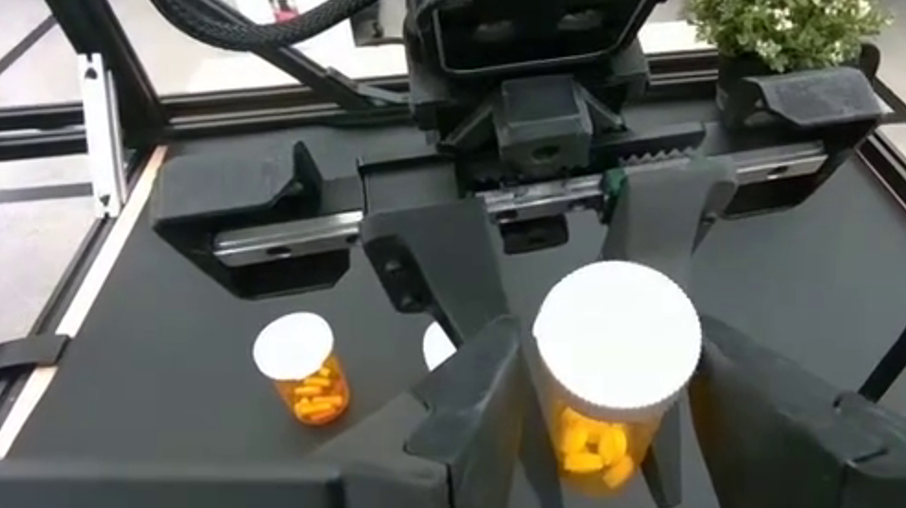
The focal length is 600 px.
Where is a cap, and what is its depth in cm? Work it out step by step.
Position in the image: (615, 334)
Edge pixels: (536, 341), (700, 341)
Apparent span = 700 - 536 = 164 px
True span ≈ 2.6 cm
Depth = focal length · true span / apparent span = 600 · 2.6 / 164 = 9.5 cm
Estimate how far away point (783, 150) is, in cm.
17.0
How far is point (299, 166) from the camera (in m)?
0.140
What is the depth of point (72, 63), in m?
2.550
